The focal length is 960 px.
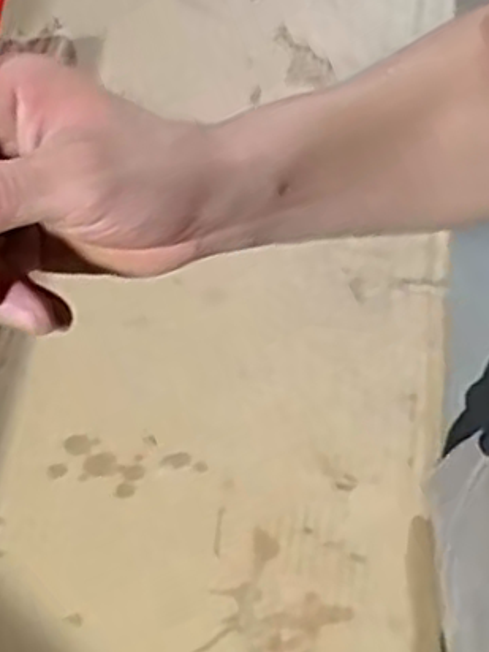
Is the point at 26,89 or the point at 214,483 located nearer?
the point at 26,89

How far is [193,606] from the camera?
582 millimetres

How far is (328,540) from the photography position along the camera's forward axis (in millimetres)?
614

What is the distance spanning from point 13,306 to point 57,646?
315 mm

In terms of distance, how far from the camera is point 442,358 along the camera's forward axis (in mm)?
709

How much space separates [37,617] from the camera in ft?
1.851

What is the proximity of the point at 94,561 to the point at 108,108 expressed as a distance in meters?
0.344

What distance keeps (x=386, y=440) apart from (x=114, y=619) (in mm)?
213

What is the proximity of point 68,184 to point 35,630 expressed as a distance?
13.72 inches

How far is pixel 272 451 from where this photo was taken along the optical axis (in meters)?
0.649

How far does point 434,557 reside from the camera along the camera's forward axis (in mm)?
615

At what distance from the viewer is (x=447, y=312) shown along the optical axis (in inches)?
28.71

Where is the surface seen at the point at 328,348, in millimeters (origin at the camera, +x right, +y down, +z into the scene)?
(59, 15, 711)

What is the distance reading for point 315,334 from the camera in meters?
0.717

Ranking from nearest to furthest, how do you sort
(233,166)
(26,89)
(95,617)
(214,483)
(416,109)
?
1. (26,89)
2. (233,166)
3. (416,109)
4. (95,617)
5. (214,483)

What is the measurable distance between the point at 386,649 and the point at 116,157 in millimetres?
385

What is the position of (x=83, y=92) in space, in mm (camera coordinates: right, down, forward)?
(-55, -81, 322)

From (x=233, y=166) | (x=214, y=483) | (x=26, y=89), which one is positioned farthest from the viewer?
(x=214, y=483)

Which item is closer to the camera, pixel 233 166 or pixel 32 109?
pixel 32 109

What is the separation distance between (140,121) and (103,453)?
34.5 centimetres

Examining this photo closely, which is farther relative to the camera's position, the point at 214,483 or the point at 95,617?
the point at 214,483

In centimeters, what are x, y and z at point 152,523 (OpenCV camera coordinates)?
(-5.8, 12.0, 60.8)

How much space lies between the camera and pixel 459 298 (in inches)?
28.76
